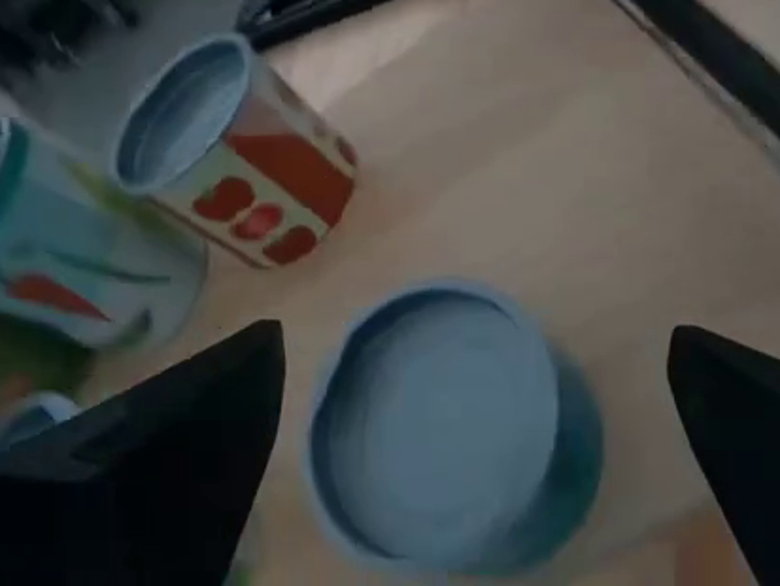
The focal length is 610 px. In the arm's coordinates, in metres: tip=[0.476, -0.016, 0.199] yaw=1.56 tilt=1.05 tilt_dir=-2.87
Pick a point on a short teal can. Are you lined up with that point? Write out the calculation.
Short teal can: at (452, 426)
Spot straight below the gripper: (539, 407)
Gap right in the picture ≈ -0.020 m
Gap up in the picture ≈ 0.000 m
Picture right, in the arm's axes = (cos(yaw), sin(yaw)) = (cos(1.56), sin(1.56)) = (0.011, 1.000)
Picture up, in the arm's axes = (-sin(yaw), cos(yaw)) = (-1.000, 0.011)
Move = gap right * picture right + gap up * picture up = -0.020 * (0.011, 1.000) + 0.000 * (-1.000, 0.011) = (0.000, -0.020) m
Goal = tip + move = (0.476, -0.016) + (0.000, -0.020) = (0.476, -0.036) m
Distance to move = sqrt(0.000^2 + (-0.020)^2) = 0.02000 m
Lined up (within 0.02 m)? 0.02000 >= 0.02, so no
